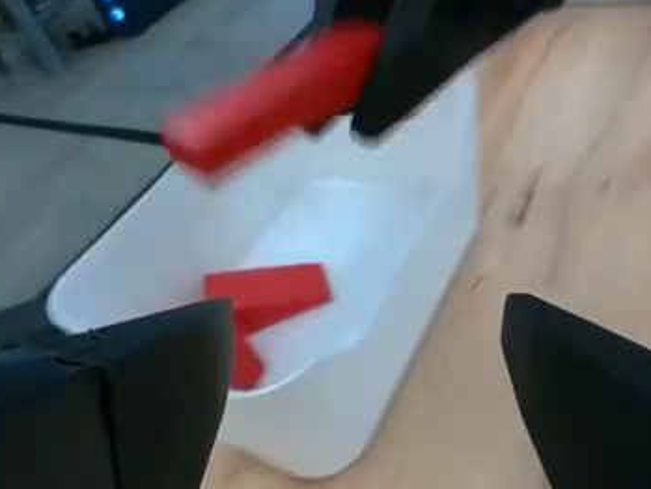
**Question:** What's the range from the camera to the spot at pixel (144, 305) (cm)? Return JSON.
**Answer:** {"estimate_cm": 30.6}

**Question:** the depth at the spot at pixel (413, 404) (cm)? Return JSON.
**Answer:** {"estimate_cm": 27.4}

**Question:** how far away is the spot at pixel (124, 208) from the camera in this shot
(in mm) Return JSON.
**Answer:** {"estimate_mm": 2058}

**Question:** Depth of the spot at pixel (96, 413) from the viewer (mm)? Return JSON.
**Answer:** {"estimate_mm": 62}

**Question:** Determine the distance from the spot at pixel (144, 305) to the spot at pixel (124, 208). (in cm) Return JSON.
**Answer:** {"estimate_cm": 185.9}

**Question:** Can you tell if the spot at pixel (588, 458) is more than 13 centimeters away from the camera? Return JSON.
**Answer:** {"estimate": false}

